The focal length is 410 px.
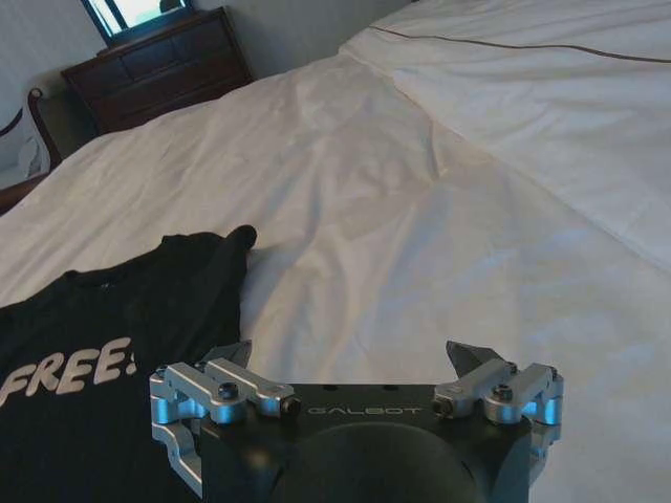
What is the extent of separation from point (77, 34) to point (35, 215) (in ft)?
8.892

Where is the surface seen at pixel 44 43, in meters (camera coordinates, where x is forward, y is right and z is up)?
(2.973, -2.092, 1.551)

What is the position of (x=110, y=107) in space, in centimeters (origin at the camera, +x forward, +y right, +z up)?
(284.4, -153.9, 103.5)

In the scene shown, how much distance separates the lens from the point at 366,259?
459 millimetres

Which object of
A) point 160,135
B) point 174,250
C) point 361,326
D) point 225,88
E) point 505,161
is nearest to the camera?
point 361,326

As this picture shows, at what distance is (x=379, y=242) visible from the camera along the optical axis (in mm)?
467

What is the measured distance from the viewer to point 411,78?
862 millimetres

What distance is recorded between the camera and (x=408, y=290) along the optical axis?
0.403m

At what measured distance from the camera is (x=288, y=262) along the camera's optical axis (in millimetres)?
523

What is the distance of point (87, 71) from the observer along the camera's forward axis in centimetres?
270.8

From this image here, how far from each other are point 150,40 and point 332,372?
118.02 inches

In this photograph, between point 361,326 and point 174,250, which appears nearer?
point 361,326

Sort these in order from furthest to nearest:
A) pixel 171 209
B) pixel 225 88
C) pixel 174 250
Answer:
pixel 225 88 > pixel 171 209 > pixel 174 250

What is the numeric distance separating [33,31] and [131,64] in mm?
896

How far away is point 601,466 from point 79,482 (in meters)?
0.390

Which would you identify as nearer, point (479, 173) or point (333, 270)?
point (333, 270)

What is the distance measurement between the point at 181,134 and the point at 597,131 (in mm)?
1057

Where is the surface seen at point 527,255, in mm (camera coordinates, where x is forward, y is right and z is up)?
(386, 185, 0)

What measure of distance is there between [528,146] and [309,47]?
3.206 metres

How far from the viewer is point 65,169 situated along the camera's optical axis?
1.308 m

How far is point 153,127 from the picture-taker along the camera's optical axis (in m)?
1.373

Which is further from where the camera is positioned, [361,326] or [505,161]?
[505,161]

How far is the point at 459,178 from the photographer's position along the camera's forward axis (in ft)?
1.669
